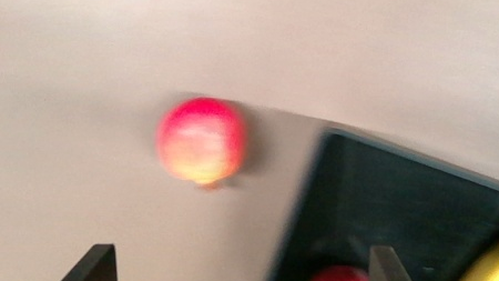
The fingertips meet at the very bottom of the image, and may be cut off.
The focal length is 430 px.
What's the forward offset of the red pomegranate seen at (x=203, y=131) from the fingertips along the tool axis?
About 0.206 meters, forward only.
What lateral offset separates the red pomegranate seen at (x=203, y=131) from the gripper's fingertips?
Roughly 0.047 meters left for the red pomegranate seen at (x=203, y=131).
